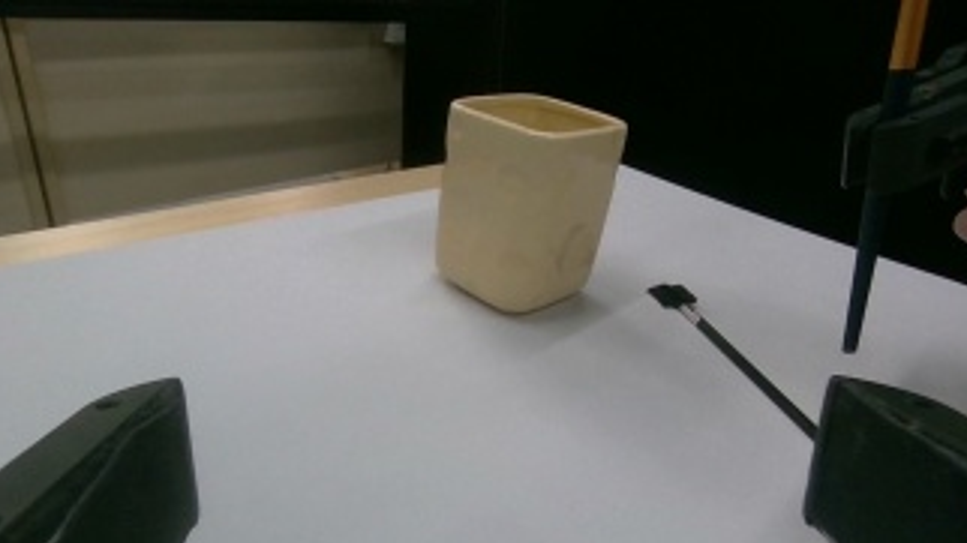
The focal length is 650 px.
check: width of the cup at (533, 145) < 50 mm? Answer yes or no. No
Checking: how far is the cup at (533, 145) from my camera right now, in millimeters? 334 mm
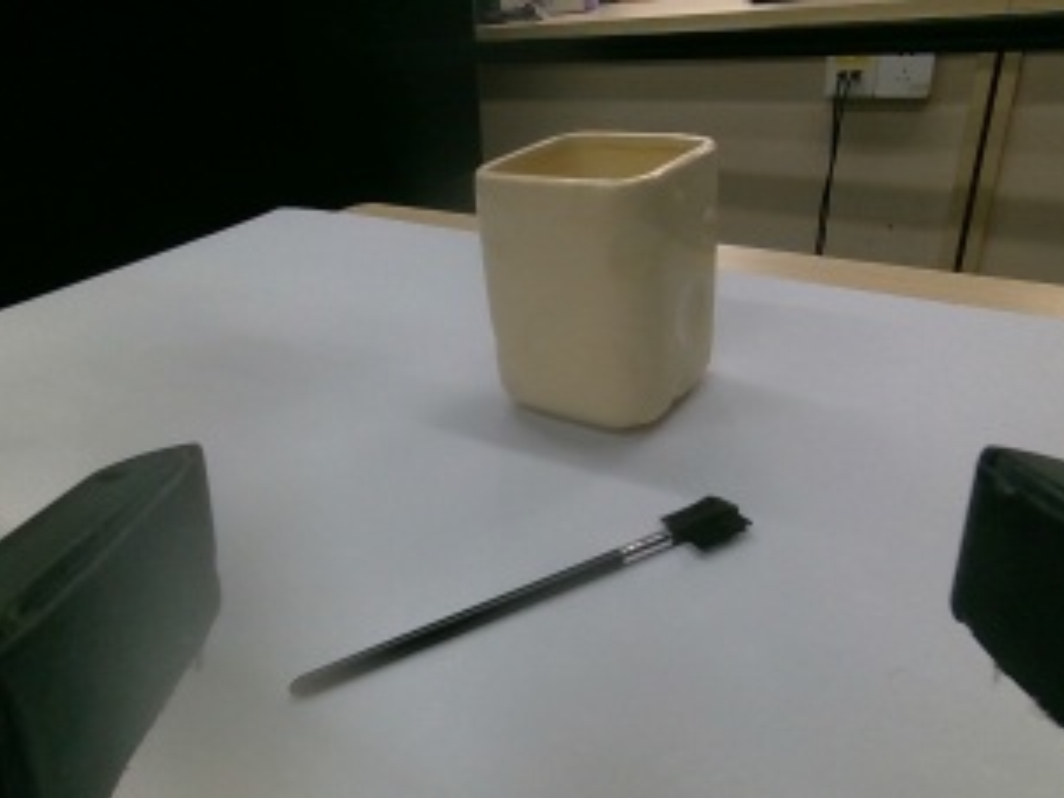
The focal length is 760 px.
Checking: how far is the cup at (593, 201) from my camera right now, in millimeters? 277 mm
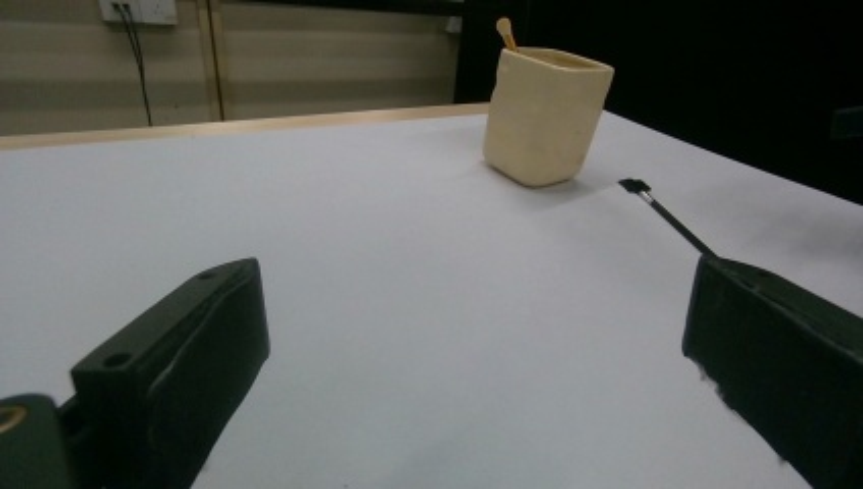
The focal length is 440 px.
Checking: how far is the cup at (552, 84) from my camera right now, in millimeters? 363 mm
